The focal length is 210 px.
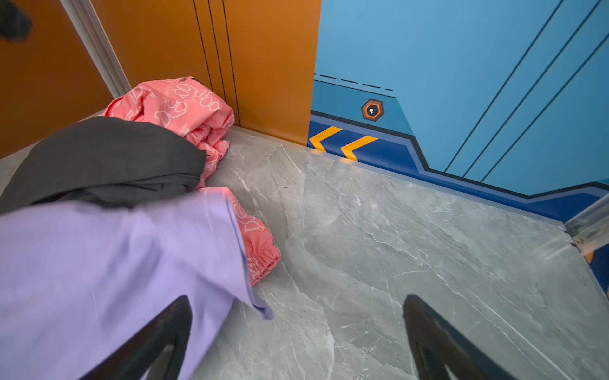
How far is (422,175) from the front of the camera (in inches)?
19.80

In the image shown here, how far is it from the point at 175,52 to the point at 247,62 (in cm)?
21.2

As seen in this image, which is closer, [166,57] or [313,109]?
[313,109]

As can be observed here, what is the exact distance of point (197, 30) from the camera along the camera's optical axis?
0.489 meters

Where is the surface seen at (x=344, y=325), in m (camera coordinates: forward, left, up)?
(0.284, -0.062, -0.176)

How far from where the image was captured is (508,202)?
46.6 centimetres

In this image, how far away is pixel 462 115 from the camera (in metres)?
0.403

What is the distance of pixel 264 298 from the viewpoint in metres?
0.300

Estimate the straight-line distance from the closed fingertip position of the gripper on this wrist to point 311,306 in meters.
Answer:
0.230

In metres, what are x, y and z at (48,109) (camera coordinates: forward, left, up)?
(0.552, 0.647, 0.180)

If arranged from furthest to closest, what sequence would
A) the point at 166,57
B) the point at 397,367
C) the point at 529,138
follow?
1. the point at 166,57
2. the point at 529,138
3. the point at 397,367

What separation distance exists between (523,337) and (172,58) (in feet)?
2.797

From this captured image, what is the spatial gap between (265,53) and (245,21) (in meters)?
0.066

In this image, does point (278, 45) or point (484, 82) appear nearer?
point (484, 82)

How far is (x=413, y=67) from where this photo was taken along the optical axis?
385mm

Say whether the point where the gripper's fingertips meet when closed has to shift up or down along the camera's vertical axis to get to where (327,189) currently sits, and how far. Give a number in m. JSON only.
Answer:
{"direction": "up", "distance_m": 0.039}

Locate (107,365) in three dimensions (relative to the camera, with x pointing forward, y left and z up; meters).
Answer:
(0.060, 0.054, -0.048)

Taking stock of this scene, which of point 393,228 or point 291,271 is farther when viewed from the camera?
point 393,228

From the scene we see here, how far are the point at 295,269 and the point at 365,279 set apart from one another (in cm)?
10.7

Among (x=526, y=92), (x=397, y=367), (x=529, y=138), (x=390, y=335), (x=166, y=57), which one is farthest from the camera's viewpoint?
(x=166, y=57)

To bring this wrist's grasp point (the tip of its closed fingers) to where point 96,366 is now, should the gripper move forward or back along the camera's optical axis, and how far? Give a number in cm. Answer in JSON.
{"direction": "back", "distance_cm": 3.5}

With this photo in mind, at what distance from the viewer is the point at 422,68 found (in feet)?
1.252

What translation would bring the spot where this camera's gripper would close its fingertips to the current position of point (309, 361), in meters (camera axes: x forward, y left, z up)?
(0.162, -0.015, -0.150)

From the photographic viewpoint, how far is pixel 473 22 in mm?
323

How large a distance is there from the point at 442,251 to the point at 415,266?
0.063 meters

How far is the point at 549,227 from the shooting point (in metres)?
0.411

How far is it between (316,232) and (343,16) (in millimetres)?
360
